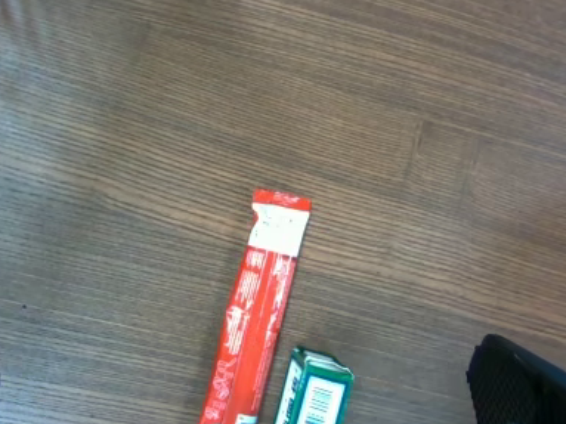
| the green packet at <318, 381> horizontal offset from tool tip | 4cm to the right |
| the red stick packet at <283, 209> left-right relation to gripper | right |
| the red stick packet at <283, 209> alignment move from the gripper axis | 3cm to the right / 5cm down |
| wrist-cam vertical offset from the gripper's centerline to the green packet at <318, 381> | 11cm down |
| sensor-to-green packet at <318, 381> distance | 22cm |
